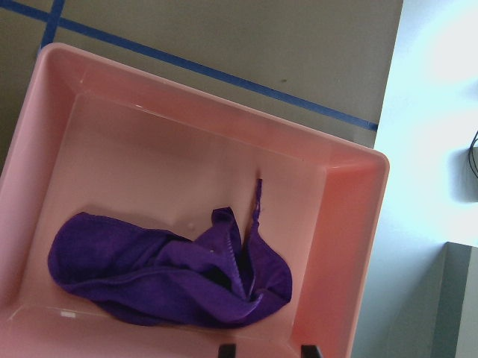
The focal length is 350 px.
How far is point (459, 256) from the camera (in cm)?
150.0
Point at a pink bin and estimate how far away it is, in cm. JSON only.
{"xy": [339, 247], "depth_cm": 38.4}
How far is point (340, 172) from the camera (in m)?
0.41
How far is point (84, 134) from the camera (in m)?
0.36
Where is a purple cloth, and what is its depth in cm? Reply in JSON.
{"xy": [164, 272], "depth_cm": 36.5}
